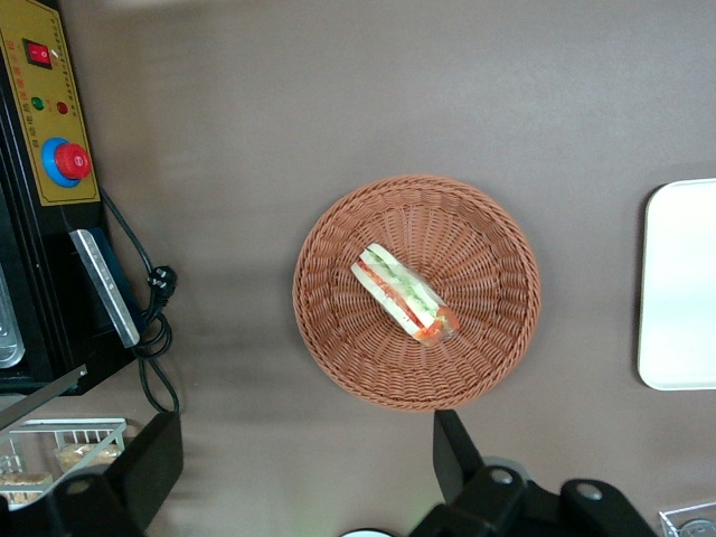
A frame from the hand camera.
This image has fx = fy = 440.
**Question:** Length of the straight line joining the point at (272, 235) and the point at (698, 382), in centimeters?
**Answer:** About 58.4 cm.

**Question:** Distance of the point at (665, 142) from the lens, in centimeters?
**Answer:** About 49.9 cm.

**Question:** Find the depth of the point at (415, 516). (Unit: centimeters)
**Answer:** About 65.3 cm.

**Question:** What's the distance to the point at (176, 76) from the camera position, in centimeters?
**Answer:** About 54.7 cm.

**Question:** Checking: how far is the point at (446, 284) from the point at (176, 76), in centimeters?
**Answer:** About 43.3 cm.

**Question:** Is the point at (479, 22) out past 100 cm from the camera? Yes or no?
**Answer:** No.

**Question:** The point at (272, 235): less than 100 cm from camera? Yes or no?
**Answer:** Yes.

